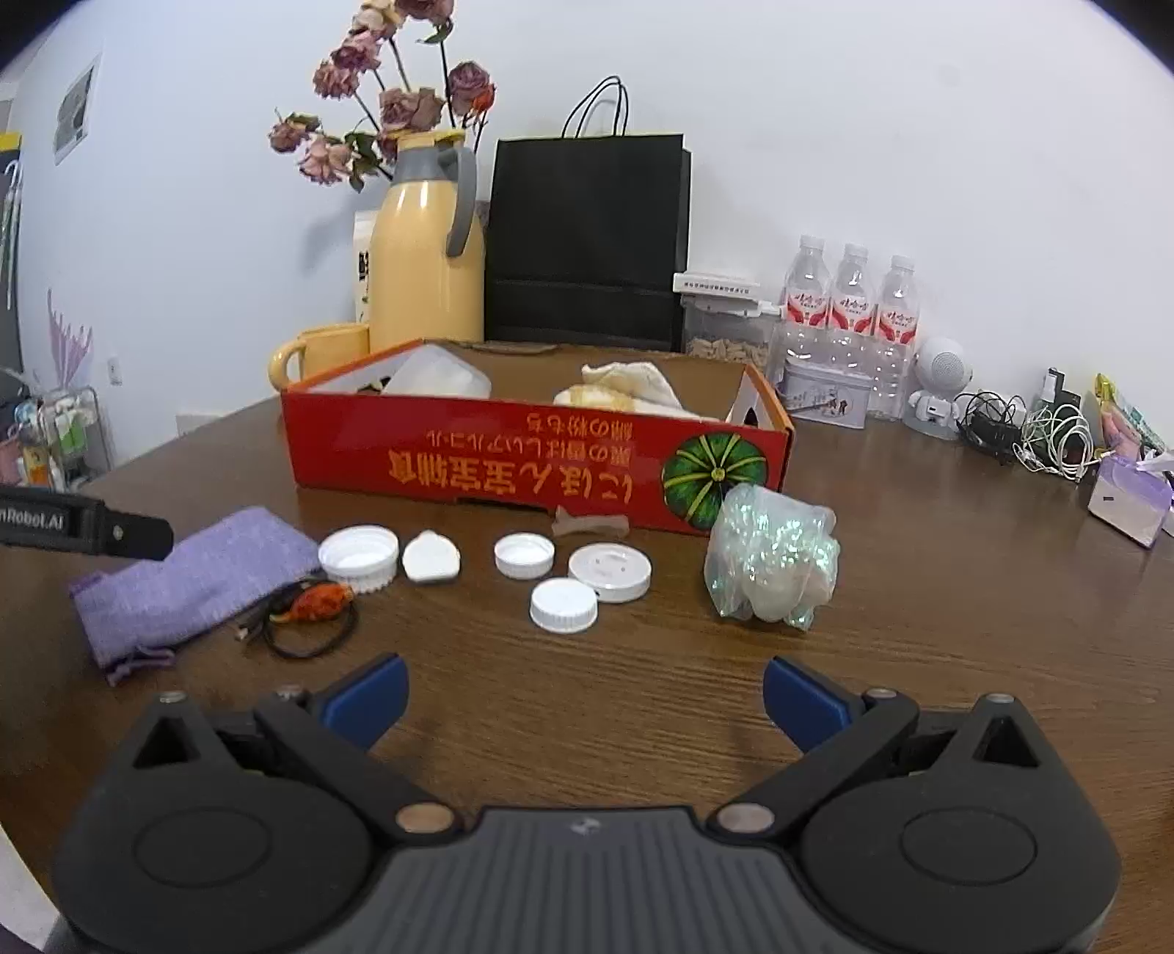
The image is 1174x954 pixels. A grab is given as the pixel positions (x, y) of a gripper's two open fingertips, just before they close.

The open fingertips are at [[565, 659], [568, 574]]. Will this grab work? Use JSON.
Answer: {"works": false, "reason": "blocked"}

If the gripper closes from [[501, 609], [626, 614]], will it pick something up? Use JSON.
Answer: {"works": true}

